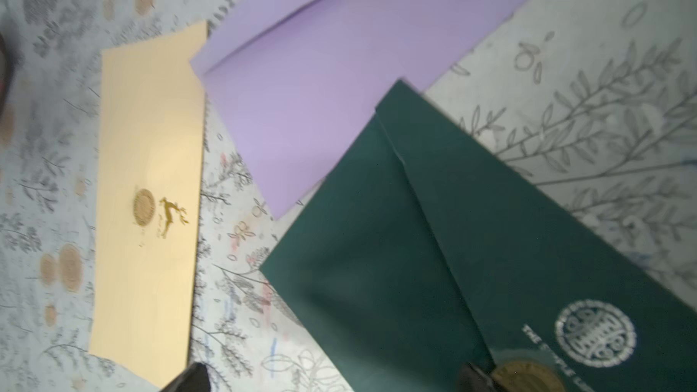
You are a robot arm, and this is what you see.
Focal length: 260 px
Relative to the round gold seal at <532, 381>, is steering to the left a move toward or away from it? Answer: away from
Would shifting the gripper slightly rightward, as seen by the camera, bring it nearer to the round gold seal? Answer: yes
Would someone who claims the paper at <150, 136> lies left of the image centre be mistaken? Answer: no
